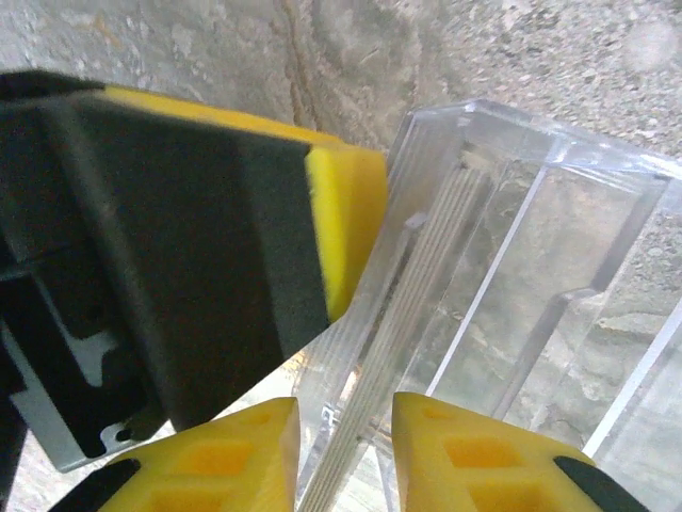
The depth of the point at <159, 318> is 67 mm.
Along the camera's viewing axis, the point at <356, 328> is 138 mm out.
The additional distance from the camera to the point at <346, 97>, beyond the point at <62, 392>, is 58 mm.
